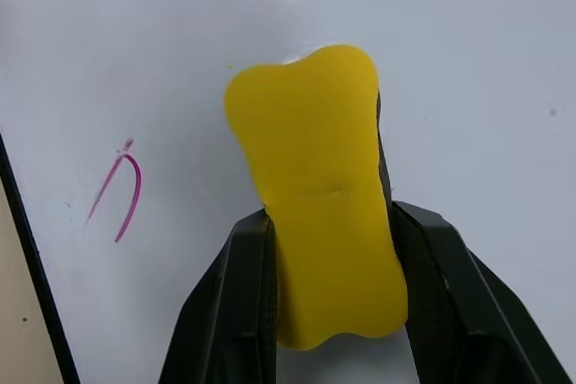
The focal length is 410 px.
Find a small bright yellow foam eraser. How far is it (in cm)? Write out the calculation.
Pixel: (302, 117)
Edges: (296, 63), (343, 332)
Size in the image = √((343 − 296)² + (332 − 63)²) = 273 px
True size ≈ 5.9 cm
Distance = focal length × true size ÷ size in the image = 410 × 5.9 ÷ 273 = 8.9 cm
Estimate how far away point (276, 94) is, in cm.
9.1
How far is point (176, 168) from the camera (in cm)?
13.6
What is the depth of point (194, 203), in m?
0.133
